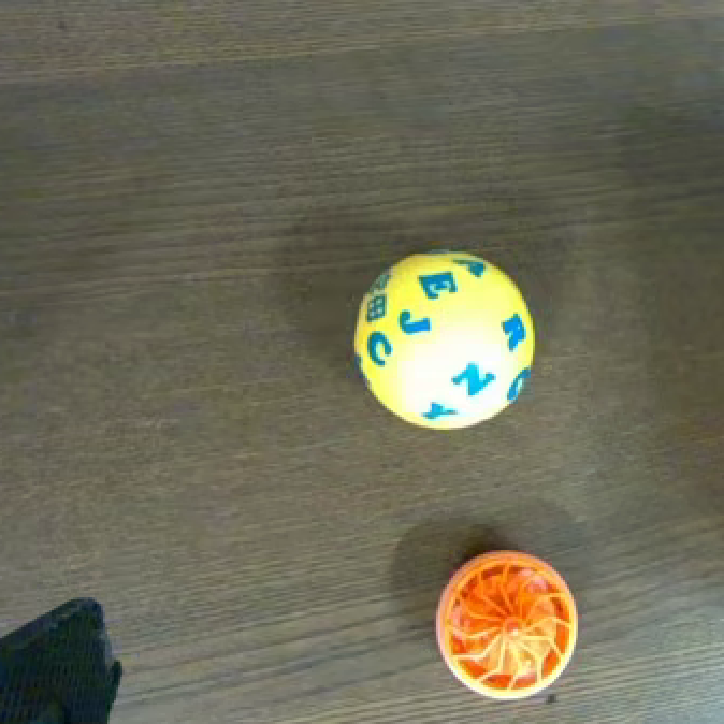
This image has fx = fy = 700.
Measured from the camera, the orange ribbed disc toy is 25 cm away.
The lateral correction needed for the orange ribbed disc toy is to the right.
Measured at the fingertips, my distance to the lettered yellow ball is 15 cm.
